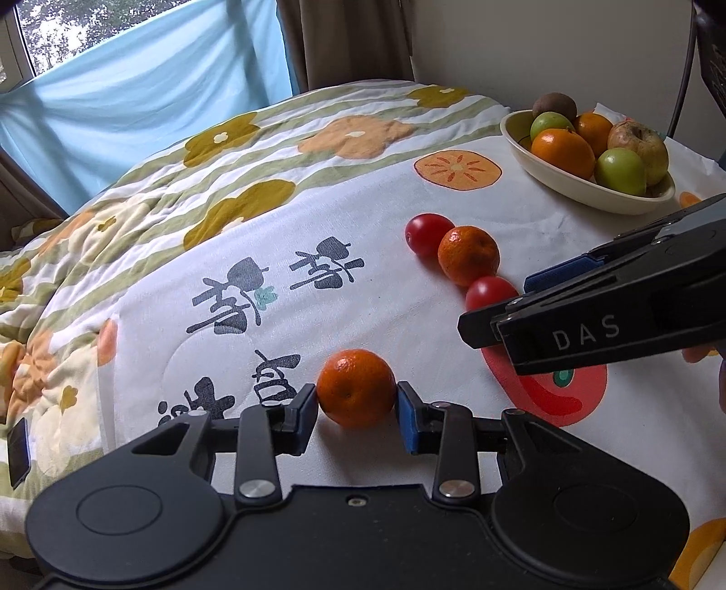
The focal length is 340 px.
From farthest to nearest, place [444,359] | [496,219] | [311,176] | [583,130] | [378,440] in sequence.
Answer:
[311,176] > [583,130] > [496,219] > [444,359] > [378,440]

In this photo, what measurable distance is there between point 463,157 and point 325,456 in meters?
0.304

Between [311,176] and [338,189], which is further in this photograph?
[311,176]

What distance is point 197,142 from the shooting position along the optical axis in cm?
92.5

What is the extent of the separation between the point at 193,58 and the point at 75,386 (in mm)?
1310

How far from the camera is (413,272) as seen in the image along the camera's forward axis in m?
0.220

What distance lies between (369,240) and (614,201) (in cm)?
20.9

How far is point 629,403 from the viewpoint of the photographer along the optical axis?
0.139m

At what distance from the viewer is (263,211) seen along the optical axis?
24.13 inches

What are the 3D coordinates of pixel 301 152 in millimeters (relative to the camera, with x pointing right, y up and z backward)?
(-134, 394, -748)

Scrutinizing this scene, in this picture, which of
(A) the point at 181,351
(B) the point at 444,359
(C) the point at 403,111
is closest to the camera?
(B) the point at 444,359

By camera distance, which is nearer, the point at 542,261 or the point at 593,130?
the point at 542,261

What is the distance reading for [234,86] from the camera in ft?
3.788

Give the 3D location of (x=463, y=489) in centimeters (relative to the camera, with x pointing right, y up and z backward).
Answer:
(2.2, -3.6, -6.1)

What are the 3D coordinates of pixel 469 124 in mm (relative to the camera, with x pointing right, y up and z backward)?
(294, 496, -745)

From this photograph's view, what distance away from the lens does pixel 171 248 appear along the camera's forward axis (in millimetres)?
619

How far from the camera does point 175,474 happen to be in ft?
0.199

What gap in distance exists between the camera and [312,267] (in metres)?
0.236

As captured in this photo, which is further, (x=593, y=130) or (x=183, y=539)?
(x=593, y=130)

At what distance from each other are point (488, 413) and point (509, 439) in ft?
0.252

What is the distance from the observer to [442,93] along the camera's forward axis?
2.942 ft

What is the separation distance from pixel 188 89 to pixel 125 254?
0.922m

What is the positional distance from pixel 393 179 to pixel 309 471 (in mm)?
254
